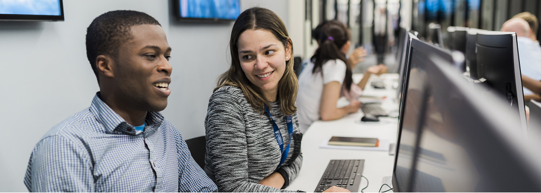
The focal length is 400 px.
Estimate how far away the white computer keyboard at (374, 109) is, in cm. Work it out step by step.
Endpoints: (361, 110), (385, 110)
True size ≈ 16.3 cm
Size in pixels = 385 − 361 = 24 px
Depth = focal length × true size / size in pixels = 400 × 16.3 / 24 = 271.7 cm
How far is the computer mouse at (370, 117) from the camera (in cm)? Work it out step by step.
Endpoints: (360, 119), (379, 119)
True size ≈ 11.3 cm
Size in pixels = 379 − 360 = 19 px
Depth = focal length × true size / size in pixels = 400 × 11.3 / 19 = 237.9 cm
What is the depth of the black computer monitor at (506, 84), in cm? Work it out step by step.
Endpoints: (511, 32), (524, 130)
True size ≈ 31.1 cm
Size in pixels = √((524 − 511)² + (130 − 32)²) = 99 px
Depth = focal length × true size / size in pixels = 400 × 31.1 / 99 = 125.7 cm
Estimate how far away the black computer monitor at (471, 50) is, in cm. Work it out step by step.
Endpoints: (474, 28), (471, 78)
True size ≈ 23.9 cm
Size in pixels = √((474 − 471)² + (78 − 28)²) = 50 px
Depth = focal length × true size / size in pixels = 400 × 23.9 / 50 = 191.2 cm
